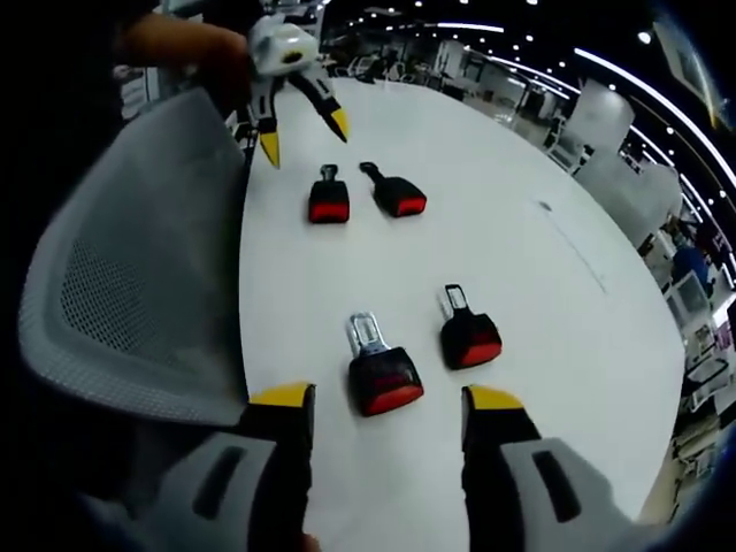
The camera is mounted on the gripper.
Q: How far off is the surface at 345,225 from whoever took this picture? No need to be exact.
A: About 0.30 metres
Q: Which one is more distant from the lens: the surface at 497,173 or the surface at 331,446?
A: The surface at 497,173
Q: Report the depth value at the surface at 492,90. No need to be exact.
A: About 3.31 metres
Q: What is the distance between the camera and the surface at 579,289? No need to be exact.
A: About 0.30 metres
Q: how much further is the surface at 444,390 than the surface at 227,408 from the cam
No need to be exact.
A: About 0.04 metres
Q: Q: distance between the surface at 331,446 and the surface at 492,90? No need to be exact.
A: About 5.60 metres
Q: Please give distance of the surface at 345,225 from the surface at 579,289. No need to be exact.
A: About 0.39 metres
